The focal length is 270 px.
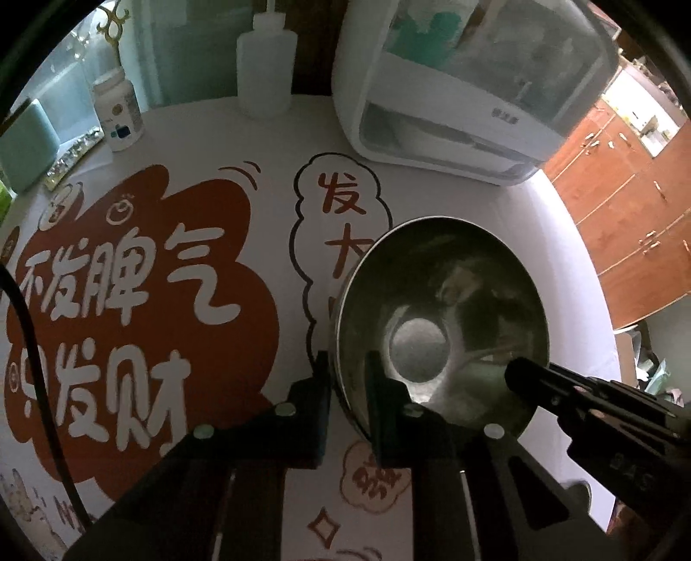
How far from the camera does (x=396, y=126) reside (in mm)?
192

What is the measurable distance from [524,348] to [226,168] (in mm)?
270

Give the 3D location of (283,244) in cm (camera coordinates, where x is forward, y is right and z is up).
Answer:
(18.8, -4.4, 3.6)

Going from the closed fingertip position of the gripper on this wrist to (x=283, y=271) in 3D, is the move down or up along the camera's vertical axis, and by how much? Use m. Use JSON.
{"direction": "up", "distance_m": 0.049}

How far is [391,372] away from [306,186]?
16.4 cm

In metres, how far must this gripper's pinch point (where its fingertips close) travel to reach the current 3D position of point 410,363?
0.045

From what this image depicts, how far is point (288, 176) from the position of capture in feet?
0.705

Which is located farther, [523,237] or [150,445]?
[523,237]

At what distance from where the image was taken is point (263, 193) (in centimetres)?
20.3

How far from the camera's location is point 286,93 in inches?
8.97

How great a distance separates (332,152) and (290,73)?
107 millimetres

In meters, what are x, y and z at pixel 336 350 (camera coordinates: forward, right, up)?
(0.096, -0.003, -0.021)

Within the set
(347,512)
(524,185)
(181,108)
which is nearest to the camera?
(347,512)

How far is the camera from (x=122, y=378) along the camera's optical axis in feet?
0.417

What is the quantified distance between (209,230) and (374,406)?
172mm

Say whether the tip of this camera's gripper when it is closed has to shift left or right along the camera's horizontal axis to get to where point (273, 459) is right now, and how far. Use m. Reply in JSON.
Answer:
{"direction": "left", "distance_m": 0.019}

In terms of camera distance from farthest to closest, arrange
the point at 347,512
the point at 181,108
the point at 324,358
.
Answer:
the point at 181,108
the point at 347,512
the point at 324,358

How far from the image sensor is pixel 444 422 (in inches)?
2.75

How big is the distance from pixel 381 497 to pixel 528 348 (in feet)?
0.430

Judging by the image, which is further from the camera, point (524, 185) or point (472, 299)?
point (524, 185)

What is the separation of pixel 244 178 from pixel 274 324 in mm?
134

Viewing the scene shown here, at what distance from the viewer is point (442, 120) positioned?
0.173 meters

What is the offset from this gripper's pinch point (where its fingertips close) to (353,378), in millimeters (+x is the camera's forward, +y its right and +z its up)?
(-9, 5, -6)

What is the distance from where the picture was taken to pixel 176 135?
215mm

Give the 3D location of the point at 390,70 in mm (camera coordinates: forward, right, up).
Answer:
(138, 33, 159)

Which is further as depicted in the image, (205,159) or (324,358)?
(205,159)

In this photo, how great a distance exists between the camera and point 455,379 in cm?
14.7
